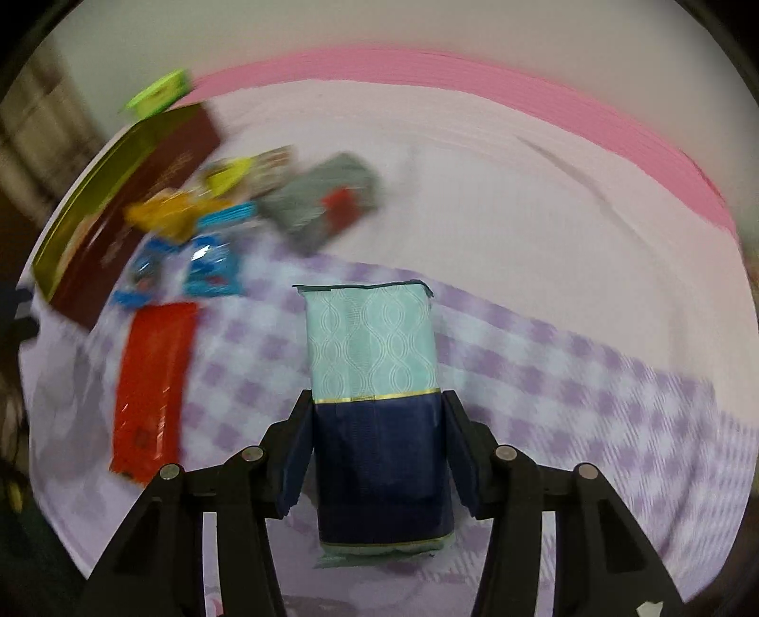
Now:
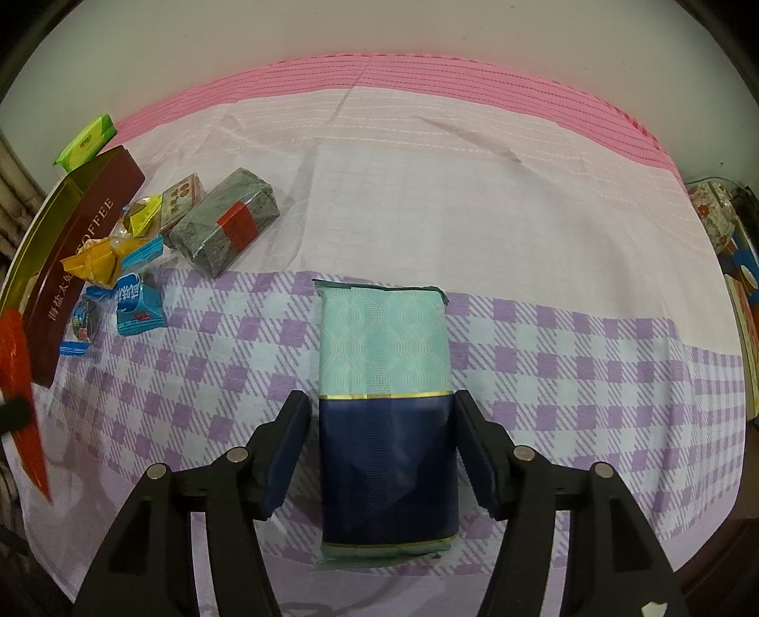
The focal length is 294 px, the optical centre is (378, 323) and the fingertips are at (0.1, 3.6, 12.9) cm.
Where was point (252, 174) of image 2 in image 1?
[357, 160]
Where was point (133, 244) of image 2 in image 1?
[212, 205]
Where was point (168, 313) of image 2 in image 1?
[244, 283]
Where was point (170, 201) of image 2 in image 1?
[260, 169]
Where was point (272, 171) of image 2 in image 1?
[375, 160]
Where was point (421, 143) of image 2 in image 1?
[519, 163]
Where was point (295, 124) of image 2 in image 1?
[399, 116]
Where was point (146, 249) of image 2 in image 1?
[228, 213]
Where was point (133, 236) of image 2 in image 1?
[211, 196]
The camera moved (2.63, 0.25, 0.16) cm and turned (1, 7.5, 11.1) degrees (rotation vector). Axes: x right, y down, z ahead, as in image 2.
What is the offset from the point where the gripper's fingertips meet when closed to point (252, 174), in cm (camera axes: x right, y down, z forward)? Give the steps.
Match in image 1: (357, 160)
Lens distortion: too large to triangulate
Depth by eye ≈ 14.7 cm
Right of the camera ≈ -7.5 cm
Down from the camera ≈ -8.8 cm
Offset = (right, down, depth) - fingertips = (-7.5, -8.8, 14.7) - (0.1, 3.6, 12.9) = (-7.6, -12.4, 1.8) cm
Would the fingertips close on that exact spot? no
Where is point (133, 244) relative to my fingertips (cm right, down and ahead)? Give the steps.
Match in image 1: (212, 205)
Lens distortion: too large to triangulate
Depth by eye ≈ 14.9 cm
Right of the camera ≈ -17.4 cm
Down from the camera ≈ -5.6 cm
Offset = (right, down, depth) - fingertips = (-17.4, -5.6, 14.9) - (0.1, 3.6, 12.9) = (-17.5, -9.2, 2.0) cm
Would the fingertips close on that exact spot? no
